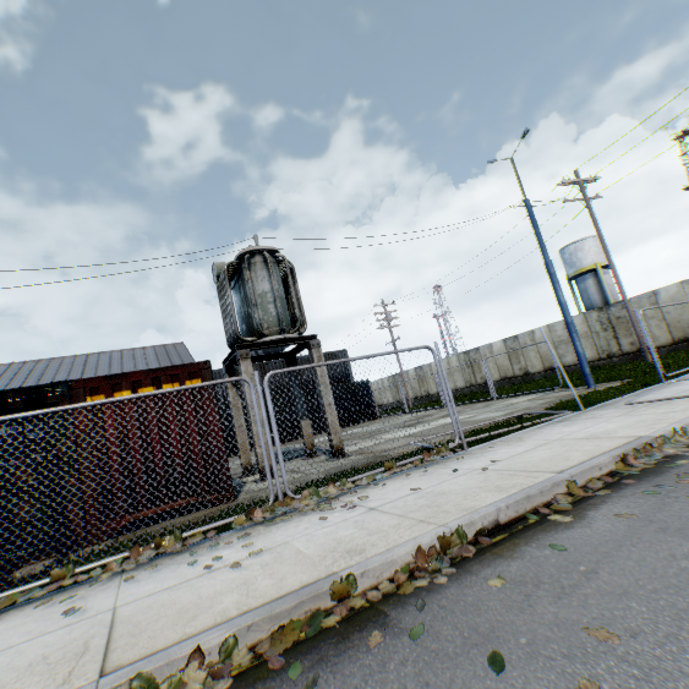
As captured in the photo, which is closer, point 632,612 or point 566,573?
point 632,612

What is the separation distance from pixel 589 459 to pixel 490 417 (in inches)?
303

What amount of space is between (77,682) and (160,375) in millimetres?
6031

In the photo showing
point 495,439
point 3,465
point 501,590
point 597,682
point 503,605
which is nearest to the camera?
point 597,682

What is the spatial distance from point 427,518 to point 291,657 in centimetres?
204

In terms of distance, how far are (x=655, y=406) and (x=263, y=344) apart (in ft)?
29.5

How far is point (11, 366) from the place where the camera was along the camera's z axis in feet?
163

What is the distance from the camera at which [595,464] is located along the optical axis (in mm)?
4943

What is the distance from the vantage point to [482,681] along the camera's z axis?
2.09 meters

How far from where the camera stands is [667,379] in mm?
12461

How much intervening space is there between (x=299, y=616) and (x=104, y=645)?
1503 mm

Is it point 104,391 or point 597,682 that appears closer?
point 597,682

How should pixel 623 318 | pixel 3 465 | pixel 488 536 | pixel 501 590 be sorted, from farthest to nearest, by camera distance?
1. pixel 623 318
2. pixel 3 465
3. pixel 488 536
4. pixel 501 590

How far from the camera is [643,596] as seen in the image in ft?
8.21

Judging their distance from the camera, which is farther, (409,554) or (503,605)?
(409,554)

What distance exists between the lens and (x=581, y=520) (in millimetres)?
3821

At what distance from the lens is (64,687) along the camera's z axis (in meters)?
2.50

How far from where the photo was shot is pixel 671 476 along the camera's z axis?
14.6 feet

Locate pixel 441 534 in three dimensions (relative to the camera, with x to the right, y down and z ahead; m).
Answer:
(0.90, 1.79, 3.76)

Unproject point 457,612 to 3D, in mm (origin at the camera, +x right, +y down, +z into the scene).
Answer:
(769, 1851, 2757)

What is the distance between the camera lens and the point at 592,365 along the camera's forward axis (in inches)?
943

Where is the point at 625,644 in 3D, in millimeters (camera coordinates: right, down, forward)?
(1476, 1580, 2141)

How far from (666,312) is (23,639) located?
2598 cm
